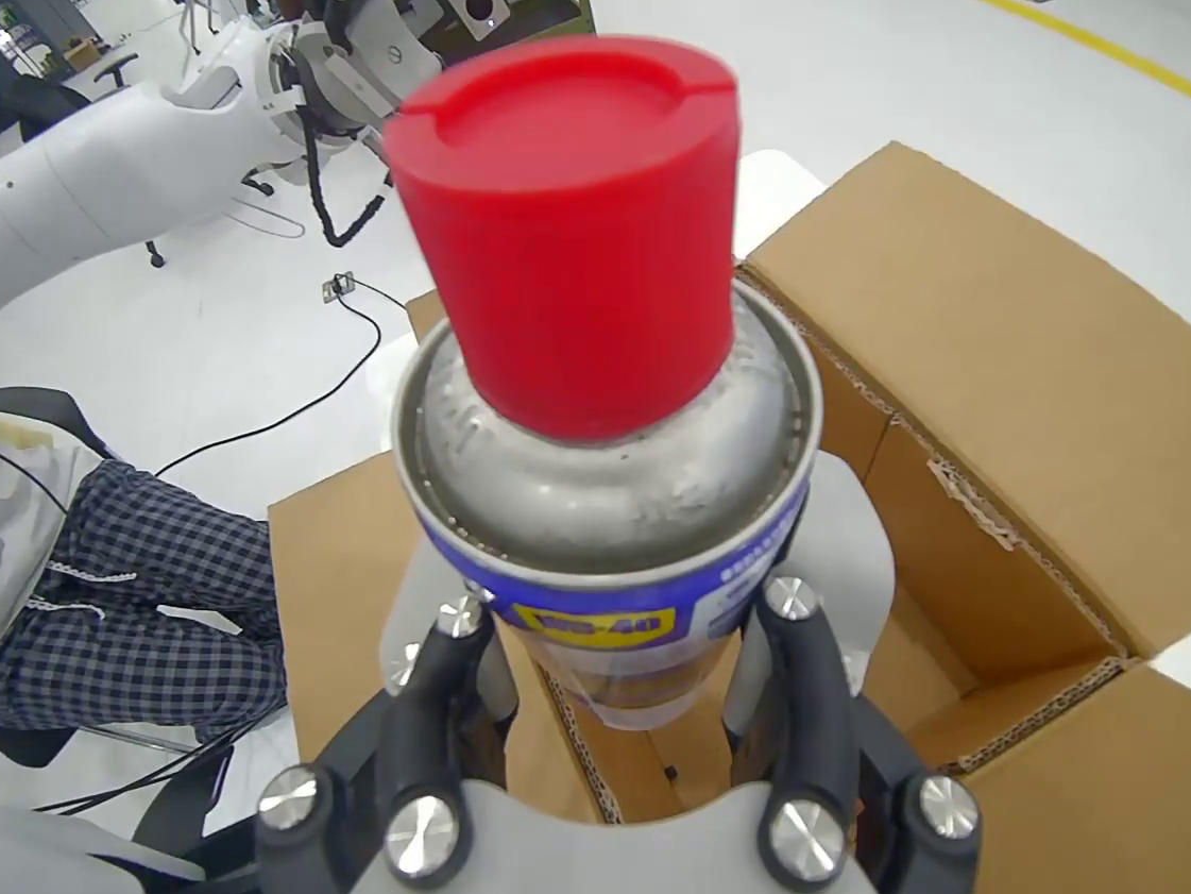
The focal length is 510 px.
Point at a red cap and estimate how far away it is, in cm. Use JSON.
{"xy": [566, 175], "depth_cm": 4.2}
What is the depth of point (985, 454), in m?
0.237
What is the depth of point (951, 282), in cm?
26.6
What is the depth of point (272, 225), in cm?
201.7
